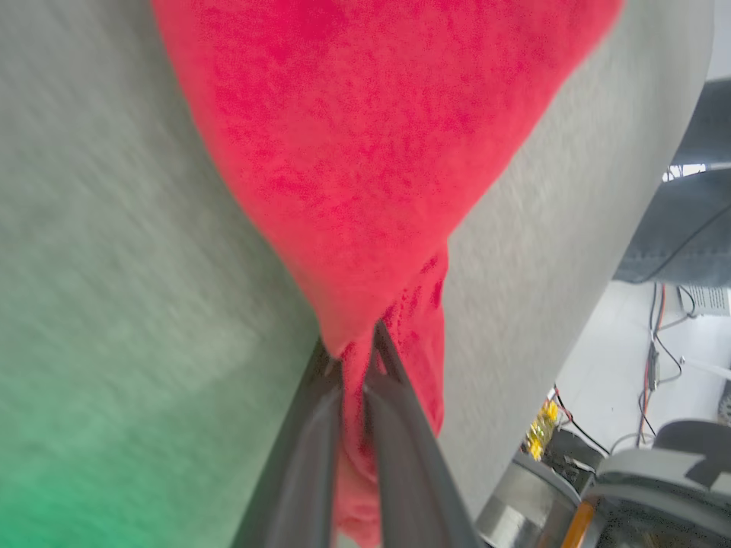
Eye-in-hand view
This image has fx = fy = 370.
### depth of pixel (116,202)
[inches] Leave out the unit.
2.5

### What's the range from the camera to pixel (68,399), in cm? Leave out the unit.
6.5

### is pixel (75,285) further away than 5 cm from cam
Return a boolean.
True

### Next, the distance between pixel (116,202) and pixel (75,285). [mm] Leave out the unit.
16

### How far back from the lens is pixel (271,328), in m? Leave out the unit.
0.085

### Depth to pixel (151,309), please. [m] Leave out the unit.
0.070

